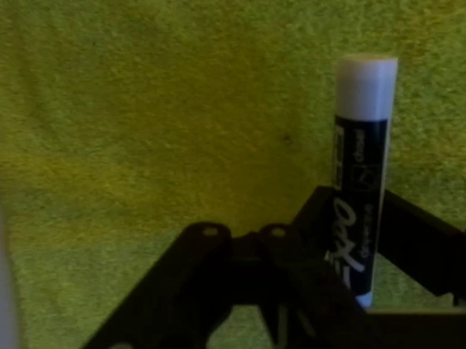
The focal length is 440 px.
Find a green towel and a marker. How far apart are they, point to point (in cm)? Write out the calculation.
Green towel: pixel (165, 36), depth: about 18.6 cm
Marker: pixel (365, 69), depth: about 13.0 cm
Difference across the image: about 7.6 cm
Depth difference = 18.6 - 13.0 = 5.6 cm
Straight-line distance = sqrt(difference across the image^2 + depth difference^2) = sqrt(7.6^2 + 5.6^2) = 9.4 cm
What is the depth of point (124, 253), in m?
0.221
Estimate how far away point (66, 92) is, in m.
0.206
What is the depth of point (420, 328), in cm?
9.1
